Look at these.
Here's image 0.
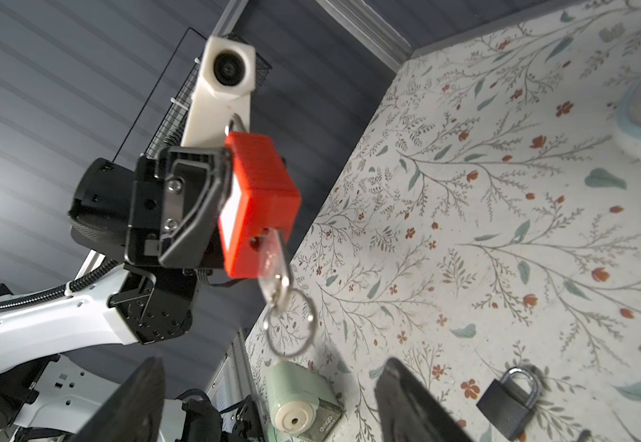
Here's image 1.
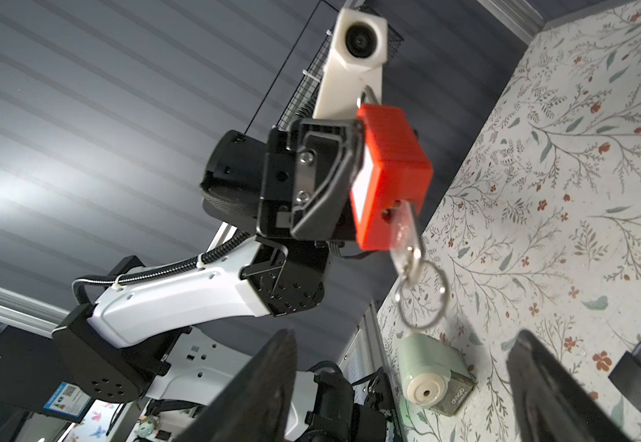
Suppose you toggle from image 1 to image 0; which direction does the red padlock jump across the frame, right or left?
left
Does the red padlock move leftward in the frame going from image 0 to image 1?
no
